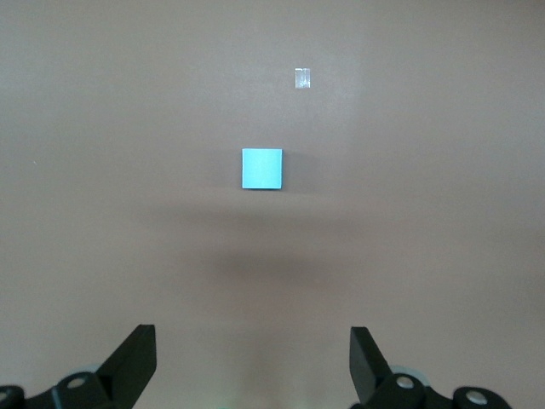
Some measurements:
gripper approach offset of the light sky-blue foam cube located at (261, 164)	0.351 meters.
